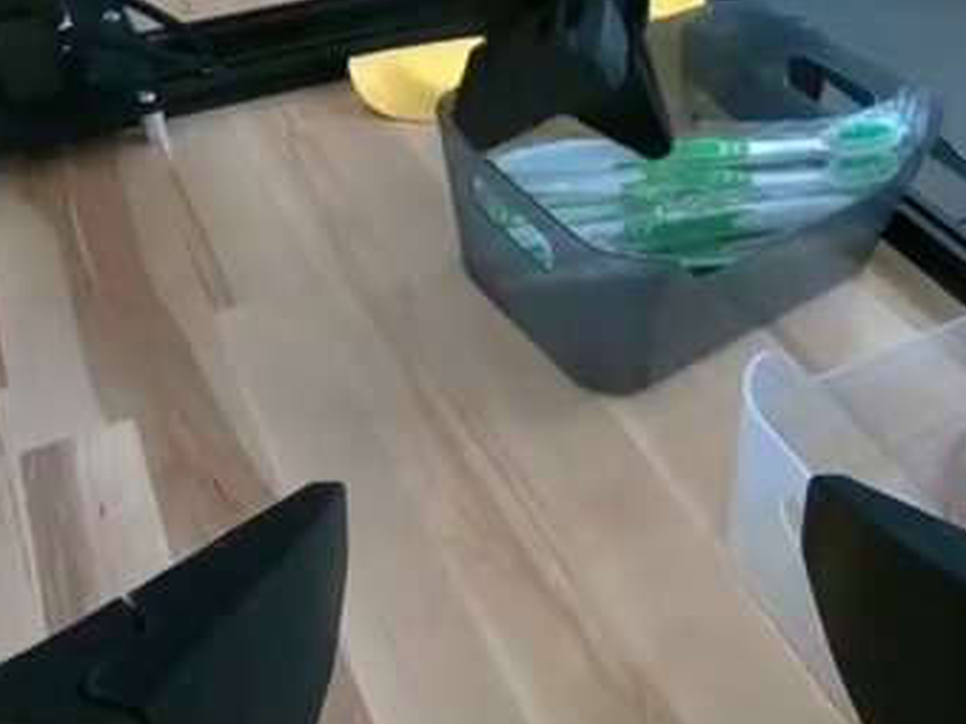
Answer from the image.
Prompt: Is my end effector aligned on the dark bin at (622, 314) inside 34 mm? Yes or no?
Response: No

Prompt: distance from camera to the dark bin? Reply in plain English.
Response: Seen from the camera, the dark bin lies at a depth of 348 mm.

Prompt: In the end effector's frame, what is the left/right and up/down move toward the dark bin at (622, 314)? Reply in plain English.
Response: The in-plane displacement from the gripper axis to the dark bin at (622, 314) amounts to 33 mm to the right and 53 mm down.

